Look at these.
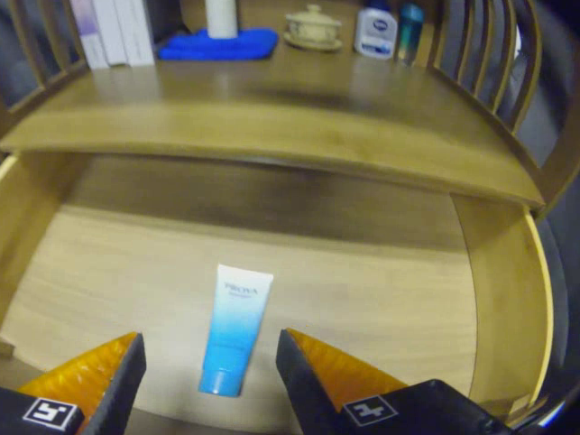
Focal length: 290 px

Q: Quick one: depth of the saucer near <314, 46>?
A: The camera is 34.5cm from the saucer near <314, 46>.
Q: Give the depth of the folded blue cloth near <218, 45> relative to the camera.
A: Roughly 29.5cm from the viewpoint.
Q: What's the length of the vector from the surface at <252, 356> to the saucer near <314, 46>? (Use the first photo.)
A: Straight line: 43.5cm.
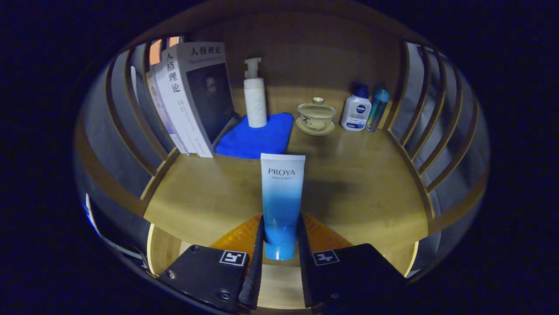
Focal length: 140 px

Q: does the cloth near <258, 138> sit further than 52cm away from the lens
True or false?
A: False
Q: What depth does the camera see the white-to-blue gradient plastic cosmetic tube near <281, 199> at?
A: Roughly 11.8cm from the viewpoint.
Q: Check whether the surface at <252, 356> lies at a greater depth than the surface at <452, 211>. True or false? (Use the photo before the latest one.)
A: False
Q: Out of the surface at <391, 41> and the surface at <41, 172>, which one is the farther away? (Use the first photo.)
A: I'd go with the surface at <391, 41>.
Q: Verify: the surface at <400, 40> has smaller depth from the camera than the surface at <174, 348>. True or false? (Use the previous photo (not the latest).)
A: False
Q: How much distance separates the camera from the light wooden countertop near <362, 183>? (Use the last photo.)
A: Depth: 20.4cm.
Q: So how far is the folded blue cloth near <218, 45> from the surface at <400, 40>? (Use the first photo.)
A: Around 30.6cm.
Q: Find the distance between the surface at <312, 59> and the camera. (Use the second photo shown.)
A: The camera is 21.3cm from the surface at <312, 59>.
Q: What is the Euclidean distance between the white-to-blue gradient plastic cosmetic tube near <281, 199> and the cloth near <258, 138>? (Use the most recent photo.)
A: 17.7cm
